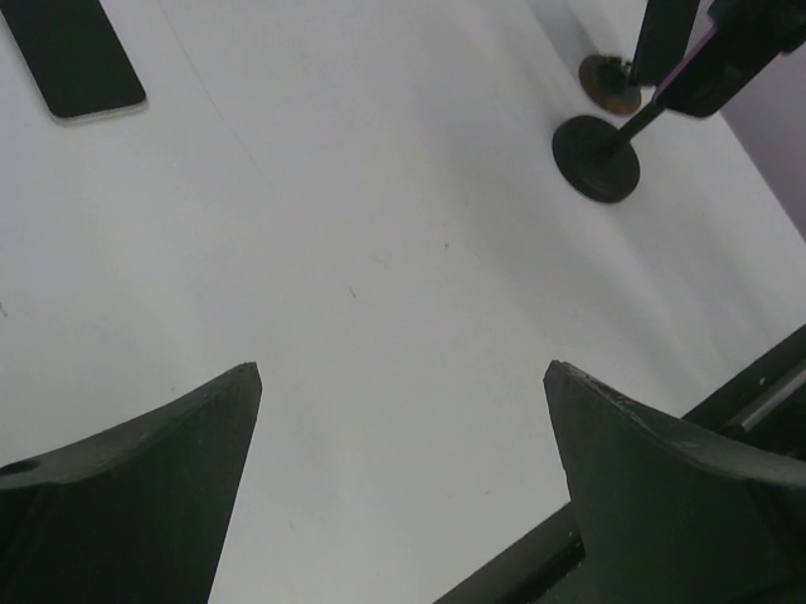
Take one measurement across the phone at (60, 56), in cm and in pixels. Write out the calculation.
Real span ≈ 7.3 cm
Edges: (31, 71), (114, 30)
Span in the image = √((114 - 31)² + (71 - 30)²) = 93 px
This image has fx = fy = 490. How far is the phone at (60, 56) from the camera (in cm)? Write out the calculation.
Distance = focal length · real span / span in the image = 490 · 7.3 / 93 = 38.5 cm
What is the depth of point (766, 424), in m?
0.516
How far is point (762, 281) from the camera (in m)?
0.604
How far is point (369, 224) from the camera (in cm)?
43.5
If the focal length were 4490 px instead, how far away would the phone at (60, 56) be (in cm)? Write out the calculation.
Distance = focal length · real span / span in the image = 4490 · 7.3 / 93 = 352.4 cm
